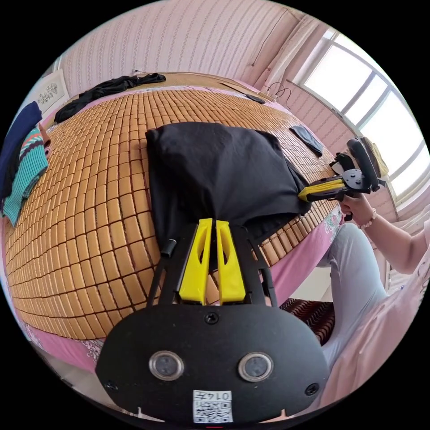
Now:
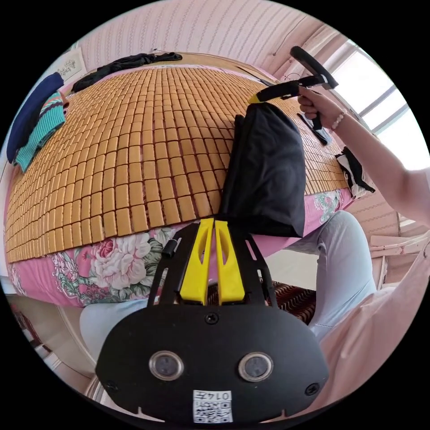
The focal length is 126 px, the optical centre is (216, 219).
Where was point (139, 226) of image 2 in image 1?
hidden
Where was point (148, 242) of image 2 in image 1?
hidden
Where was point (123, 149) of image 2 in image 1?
[130, 217]
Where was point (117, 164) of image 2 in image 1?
[129, 240]
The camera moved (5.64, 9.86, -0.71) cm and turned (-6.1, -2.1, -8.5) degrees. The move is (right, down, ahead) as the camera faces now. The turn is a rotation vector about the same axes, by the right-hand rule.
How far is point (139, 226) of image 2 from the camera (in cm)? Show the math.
Match in image 1: hidden, so can't triangulate
Depth ~ 17.4 cm
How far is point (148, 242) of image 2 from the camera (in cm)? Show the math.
Match in image 1: hidden, so can't triangulate
Depth ~ 17.6 cm
